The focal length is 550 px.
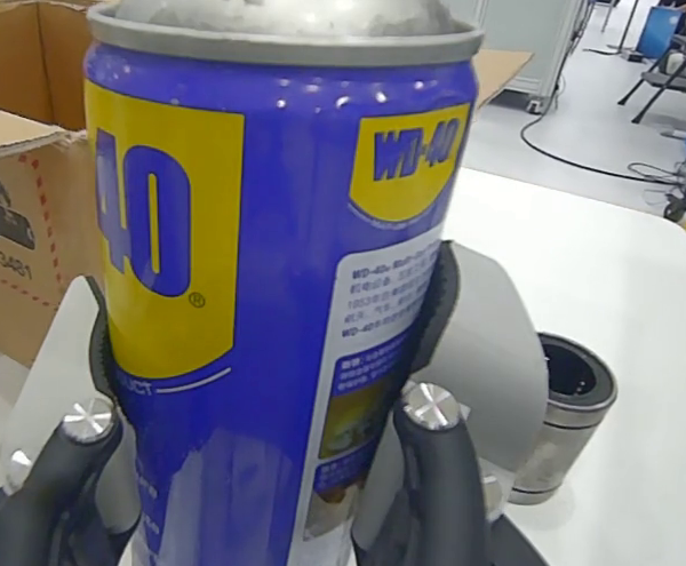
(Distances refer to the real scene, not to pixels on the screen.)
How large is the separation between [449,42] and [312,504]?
3.12 inches

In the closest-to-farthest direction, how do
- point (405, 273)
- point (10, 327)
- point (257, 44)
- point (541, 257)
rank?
point (257, 44)
point (405, 273)
point (10, 327)
point (541, 257)

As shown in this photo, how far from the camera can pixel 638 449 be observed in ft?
1.077

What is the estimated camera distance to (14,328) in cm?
28.5

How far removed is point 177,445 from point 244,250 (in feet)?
0.129

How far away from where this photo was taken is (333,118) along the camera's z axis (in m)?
0.067

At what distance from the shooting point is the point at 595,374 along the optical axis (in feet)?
0.889

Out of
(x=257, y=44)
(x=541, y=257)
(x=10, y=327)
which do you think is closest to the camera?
(x=257, y=44)

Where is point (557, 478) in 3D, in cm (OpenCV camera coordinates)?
(10.0, 9.3, 27.8)

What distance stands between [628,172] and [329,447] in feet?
9.778

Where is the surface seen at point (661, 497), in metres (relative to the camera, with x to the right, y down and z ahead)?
(0.162, 0.110, 0.304)

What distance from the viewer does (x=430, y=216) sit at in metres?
0.087

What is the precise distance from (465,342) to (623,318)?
38.6cm

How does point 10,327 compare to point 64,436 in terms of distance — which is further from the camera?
point 10,327

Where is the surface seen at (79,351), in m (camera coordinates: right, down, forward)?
(-0.047, 0.012, 0.091)

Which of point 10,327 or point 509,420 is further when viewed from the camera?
point 10,327

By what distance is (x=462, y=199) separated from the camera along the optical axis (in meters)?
0.570

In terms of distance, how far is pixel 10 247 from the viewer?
0.246 metres

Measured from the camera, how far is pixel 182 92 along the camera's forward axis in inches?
2.55

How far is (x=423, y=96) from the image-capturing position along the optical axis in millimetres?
73

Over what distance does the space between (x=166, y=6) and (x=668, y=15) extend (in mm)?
5255

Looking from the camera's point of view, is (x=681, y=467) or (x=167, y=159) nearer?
(x=167, y=159)

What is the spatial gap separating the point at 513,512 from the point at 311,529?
20.9cm
